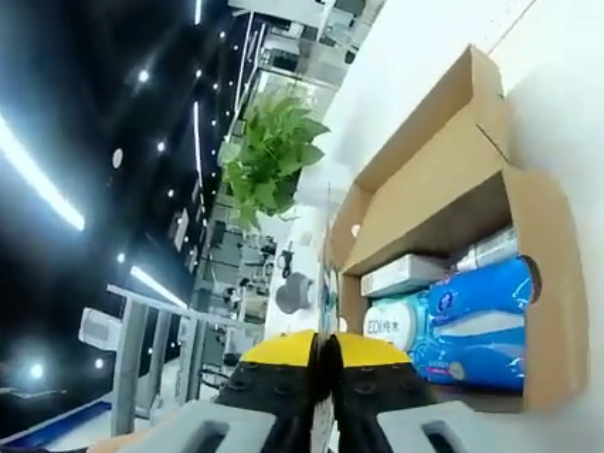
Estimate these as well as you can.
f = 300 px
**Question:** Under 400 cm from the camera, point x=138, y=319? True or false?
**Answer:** true

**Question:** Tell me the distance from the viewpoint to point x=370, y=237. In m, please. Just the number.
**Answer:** 0.371

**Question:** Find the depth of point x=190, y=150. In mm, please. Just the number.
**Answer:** 4968

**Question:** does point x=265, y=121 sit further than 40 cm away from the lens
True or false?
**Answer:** true

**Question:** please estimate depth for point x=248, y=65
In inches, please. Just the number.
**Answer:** 220.2

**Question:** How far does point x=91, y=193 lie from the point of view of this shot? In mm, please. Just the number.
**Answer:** 2457

